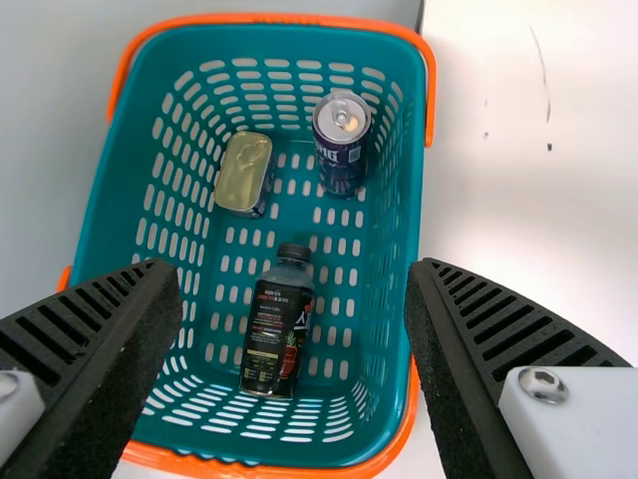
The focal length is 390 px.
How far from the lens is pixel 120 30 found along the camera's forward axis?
0.488 meters

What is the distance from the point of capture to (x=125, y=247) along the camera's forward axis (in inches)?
13.57

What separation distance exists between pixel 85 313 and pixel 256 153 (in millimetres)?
406

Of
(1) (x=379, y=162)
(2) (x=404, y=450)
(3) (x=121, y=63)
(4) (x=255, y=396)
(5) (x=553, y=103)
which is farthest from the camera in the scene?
(1) (x=379, y=162)

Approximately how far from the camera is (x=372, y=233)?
45.1 cm

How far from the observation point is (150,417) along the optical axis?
0.322 metres

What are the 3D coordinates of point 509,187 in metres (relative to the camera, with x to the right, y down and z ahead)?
(0.173, -0.042, 0.351)

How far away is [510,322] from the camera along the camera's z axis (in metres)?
0.089

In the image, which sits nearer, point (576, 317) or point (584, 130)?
point (576, 317)

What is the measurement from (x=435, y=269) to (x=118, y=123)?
1.036 ft

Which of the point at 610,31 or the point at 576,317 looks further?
the point at 610,31

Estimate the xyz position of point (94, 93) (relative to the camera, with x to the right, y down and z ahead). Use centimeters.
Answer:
(-27.4, -17.1, 47.0)

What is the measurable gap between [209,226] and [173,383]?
0.186m

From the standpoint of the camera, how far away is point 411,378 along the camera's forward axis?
259mm

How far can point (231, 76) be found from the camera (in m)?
0.427

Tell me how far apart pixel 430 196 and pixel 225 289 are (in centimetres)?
27.9

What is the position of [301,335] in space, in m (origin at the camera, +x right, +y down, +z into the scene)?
(-0.019, 0.108, 0.413)

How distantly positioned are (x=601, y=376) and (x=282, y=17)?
0.387 meters

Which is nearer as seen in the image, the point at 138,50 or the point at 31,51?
the point at 138,50

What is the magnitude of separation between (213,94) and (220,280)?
0.739 feet

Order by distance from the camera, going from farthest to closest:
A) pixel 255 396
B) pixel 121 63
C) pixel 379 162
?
1. pixel 379 162
2. pixel 255 396
3. pixel 121 63

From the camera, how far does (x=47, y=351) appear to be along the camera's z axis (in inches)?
3.02

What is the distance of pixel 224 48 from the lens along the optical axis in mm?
393
